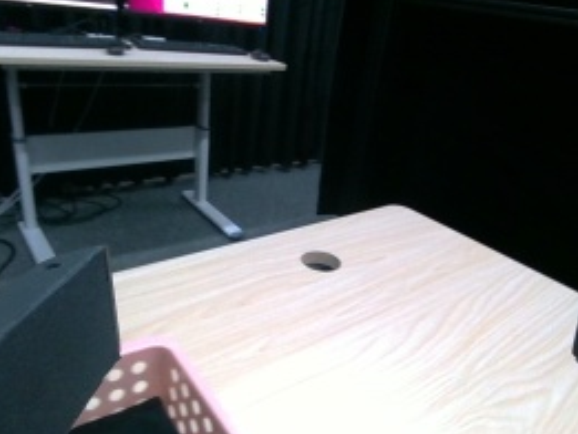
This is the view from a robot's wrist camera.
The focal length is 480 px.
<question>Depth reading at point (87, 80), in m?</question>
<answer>Estimated at 2.04 m.</answer>
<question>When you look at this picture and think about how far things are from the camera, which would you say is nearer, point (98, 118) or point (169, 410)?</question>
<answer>Going with point (169, 410).</answer>
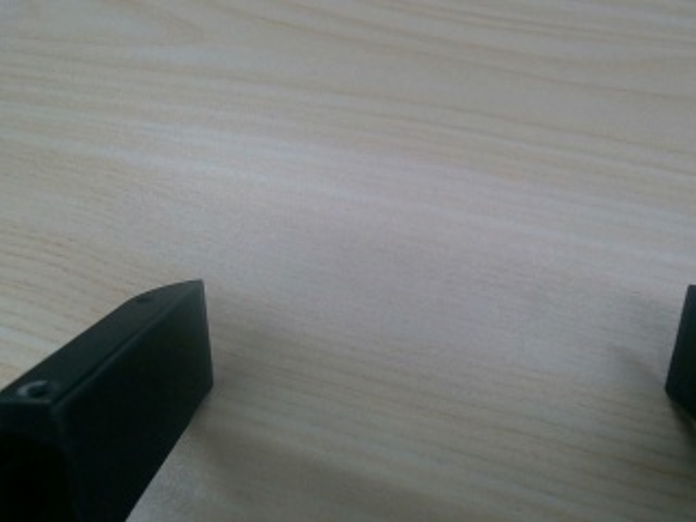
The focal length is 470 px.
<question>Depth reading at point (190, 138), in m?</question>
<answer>Estimated at 0.13 m.</answer>
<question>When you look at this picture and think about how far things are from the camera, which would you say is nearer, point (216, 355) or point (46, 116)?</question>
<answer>Going with point (216, 355).</answer>
